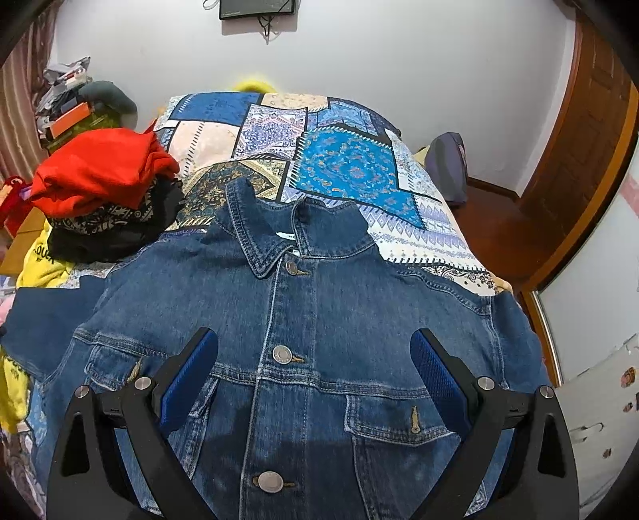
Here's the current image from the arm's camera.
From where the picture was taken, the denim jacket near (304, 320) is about 217 millimeters away.
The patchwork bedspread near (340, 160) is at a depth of 474 millimeters.
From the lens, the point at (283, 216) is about 296 millimeters away.
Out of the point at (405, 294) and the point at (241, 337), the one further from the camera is the point at (405, 294).
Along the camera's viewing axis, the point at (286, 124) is 566 millimeters out.
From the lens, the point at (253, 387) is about 161 millimeters away.
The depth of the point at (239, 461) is 117 millimeters.
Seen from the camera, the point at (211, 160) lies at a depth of 499 millimeters.
